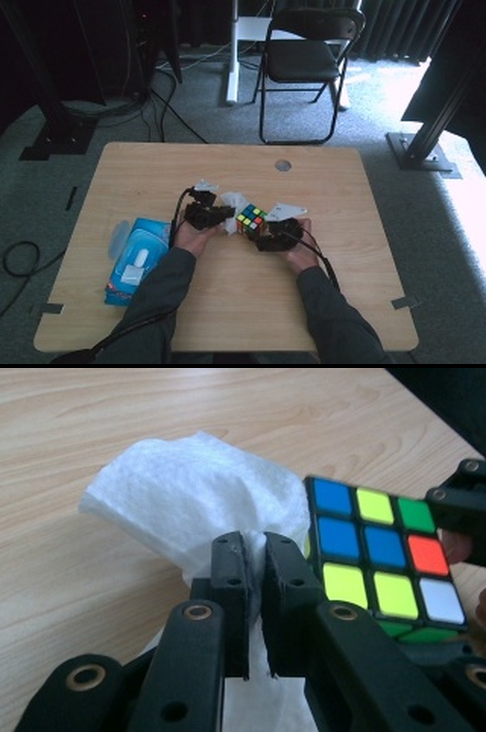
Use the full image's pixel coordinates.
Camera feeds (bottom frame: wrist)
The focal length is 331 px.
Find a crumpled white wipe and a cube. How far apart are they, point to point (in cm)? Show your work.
Crumpled white wipe: at (195, 505), depth ≈ 10.3 cm
Cube: at (380, 550), depth ≈ 11.8 cm
Offset across the image ≈ 6.7 cm
Depth offset = 11.8 - 10.3 = 1.5 cm
Total distance = √(offset across the image² + depth offset²) = √(6.7² + 1.5²) = 6.9 cm
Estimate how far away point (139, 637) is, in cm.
15.1
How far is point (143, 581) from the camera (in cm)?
16.6
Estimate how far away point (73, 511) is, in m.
0.174
